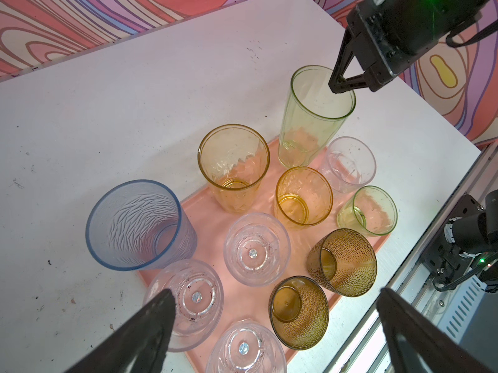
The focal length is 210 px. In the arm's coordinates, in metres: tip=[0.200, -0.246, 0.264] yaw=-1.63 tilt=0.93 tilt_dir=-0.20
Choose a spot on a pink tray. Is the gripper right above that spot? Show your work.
Pink tray: pixel (246, 299)
Spot straight below the gripper: (245, 294)
Gap right in the picture ~ 0.002 m
Gap up in the picture ~ -0.007 m
Picture right, in the arm's axes = (cos(yaw), sin(yaw)) = (cos(-1.63), sin(-1.63)) = (-0.059, -0.998)
Picture up, in the arm's axes = (-sin(yaw), cos(yaw)) = (0.998, -0.059)
Move = gap right * picture right + gap up * picture up = 0.002 * (-0.059, -0.998) + (-0.007) * (0.998, -0.059) = (-0.007, -0.002) m
Target = tip + move = (0.200, -0.246) + (-0.007, -0.002) = (0.193, -0.248) m
Distance to move = sqrt((-0.007)**2 + (-0.002)**2) = 0.007 m
Lined up (within 0.02 m)? 0.007 < 0.02, so yes
